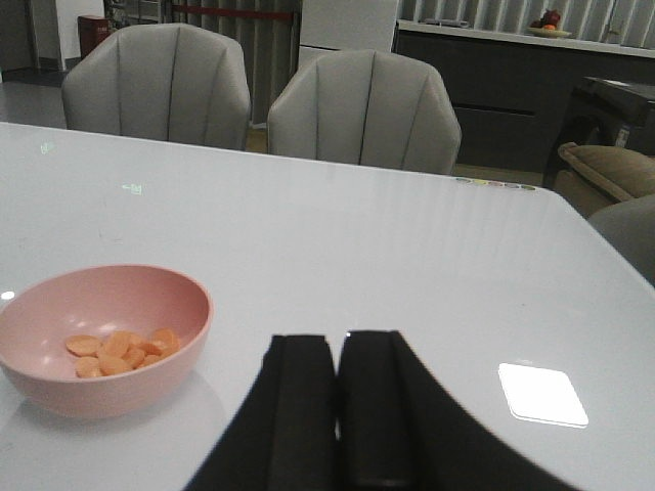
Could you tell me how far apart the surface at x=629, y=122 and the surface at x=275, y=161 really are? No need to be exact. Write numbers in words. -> one hundred fourteen centimetres
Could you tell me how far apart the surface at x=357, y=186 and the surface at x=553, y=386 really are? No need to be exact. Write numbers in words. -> forty-five centimetres
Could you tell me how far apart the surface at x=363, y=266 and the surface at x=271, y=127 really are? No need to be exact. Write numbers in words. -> seventy-one centimetres
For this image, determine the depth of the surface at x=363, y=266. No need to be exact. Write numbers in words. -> fifty-five centimetres
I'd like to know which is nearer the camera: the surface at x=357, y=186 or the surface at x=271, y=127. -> the surface at x=357, y=186
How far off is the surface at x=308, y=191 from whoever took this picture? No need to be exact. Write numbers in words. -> seventy-four centimetres
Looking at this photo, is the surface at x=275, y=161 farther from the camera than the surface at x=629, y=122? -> no
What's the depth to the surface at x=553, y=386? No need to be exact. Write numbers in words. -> forty centimetres
